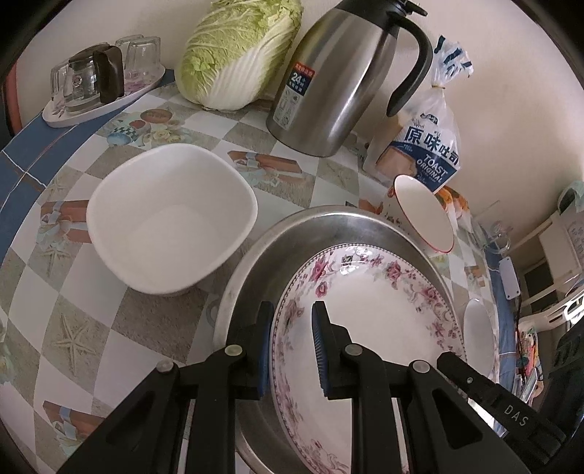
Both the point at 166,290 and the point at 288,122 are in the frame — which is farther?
the point at 288,122

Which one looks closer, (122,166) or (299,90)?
(122,166)

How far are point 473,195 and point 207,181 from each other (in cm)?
62.7

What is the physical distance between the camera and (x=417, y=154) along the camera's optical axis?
26.9 centimetres

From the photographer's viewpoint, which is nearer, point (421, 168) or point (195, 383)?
point (195, 383)

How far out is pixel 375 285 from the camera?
18.3cm

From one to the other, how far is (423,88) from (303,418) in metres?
0.475

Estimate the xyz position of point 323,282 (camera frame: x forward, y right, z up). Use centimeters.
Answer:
(15.4, 2.3, -2.2)

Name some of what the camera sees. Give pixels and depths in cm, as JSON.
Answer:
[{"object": "counter", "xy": [164, 321], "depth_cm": 14.6}, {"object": "flowered plate", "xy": [369, 321], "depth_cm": 16.8}, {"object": "square white bowl", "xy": [172, 219], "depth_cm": 18.4}, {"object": "steel flask", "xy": [343, 77], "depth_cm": 20.4}]

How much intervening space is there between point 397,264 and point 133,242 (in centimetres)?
23.0

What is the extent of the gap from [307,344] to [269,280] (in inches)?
1.79

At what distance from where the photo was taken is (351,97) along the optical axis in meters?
0.228

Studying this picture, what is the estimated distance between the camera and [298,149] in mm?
298

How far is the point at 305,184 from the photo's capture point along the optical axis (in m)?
0.267

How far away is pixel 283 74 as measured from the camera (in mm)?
279

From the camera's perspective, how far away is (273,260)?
137 mm

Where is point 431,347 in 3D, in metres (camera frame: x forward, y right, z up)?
(0.165, 0.132, -0.091)

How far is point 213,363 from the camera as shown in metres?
0.069
